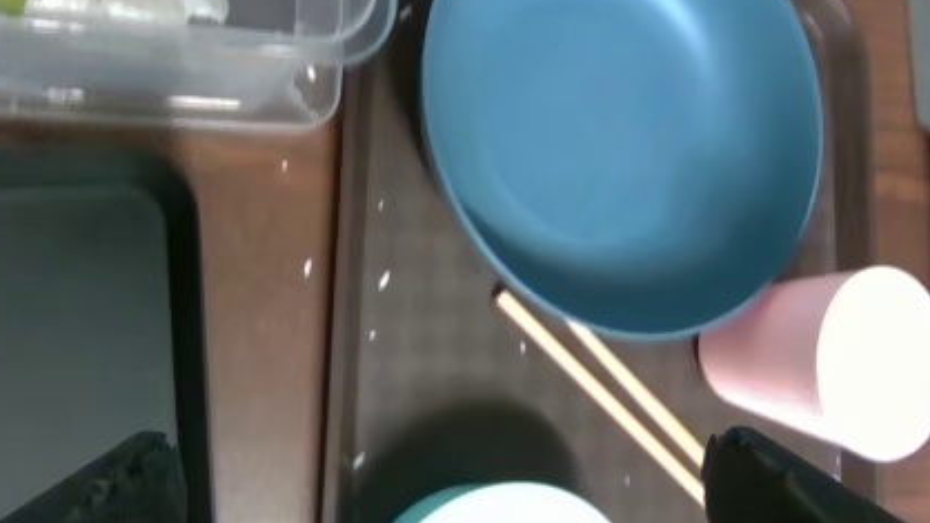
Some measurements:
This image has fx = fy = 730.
(1) To push the pinkish cup near (826,359) off the nearer of the photo's left and right edges, which side of it do I poke, right or left?
Solution: left
(2) Seen through the back of a slide of this image, which side holds the bowl near (619,90), left or right?
Solution: left
(3) Compared with the spot now at the image centre, does the pinkish cup near (826,359) slip out of the picture earlier or later when the camera turns left?
Solution: earlier
